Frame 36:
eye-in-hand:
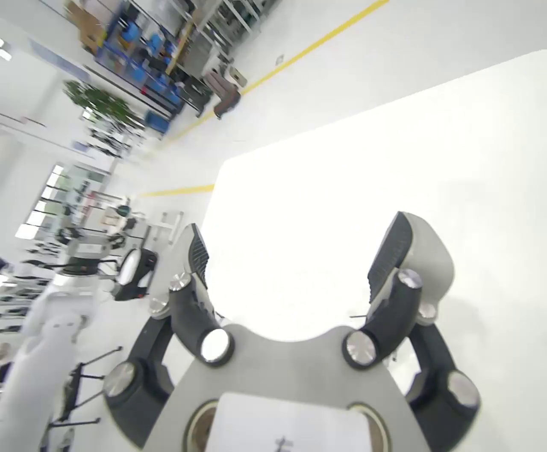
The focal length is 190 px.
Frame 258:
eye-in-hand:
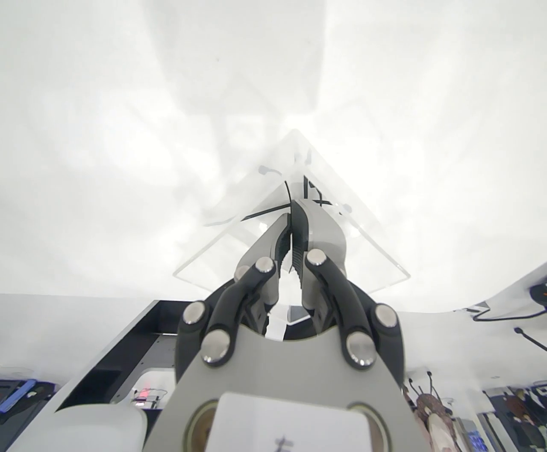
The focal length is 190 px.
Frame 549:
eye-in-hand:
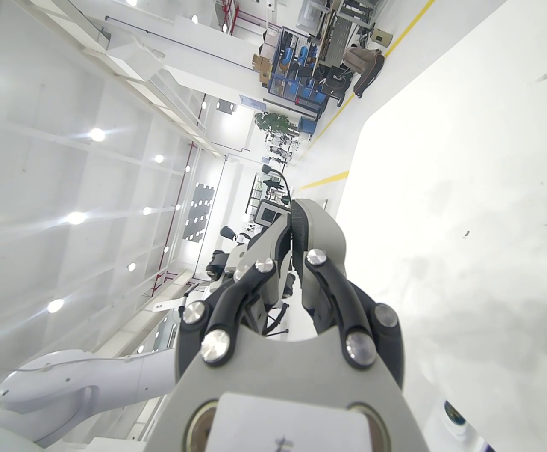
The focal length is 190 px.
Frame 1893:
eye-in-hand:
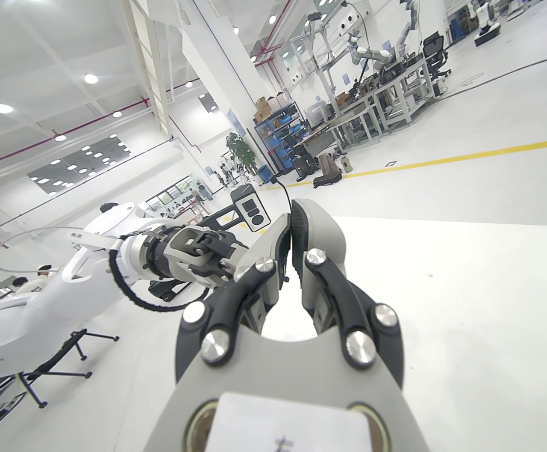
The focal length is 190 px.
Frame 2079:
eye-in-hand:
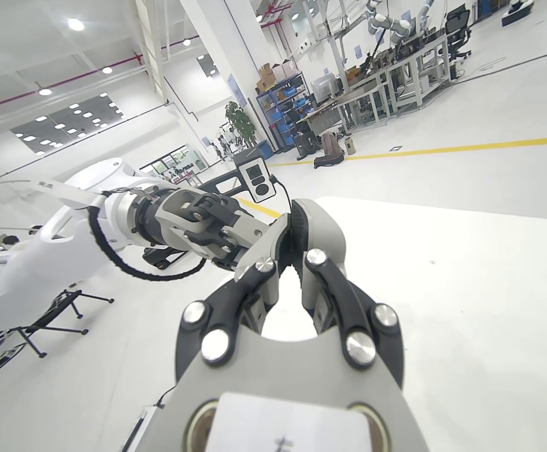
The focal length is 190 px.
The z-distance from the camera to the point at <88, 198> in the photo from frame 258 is 0.4ft.
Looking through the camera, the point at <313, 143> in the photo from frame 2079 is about 13.2ft away.
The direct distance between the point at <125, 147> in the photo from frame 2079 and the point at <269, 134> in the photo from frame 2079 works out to 15.1ft.
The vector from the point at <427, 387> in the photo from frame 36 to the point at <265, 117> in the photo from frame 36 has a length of 7.8ft.
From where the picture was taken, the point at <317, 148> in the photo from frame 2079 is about 13.2ft away.
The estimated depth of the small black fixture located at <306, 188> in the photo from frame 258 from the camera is 0.4ft.
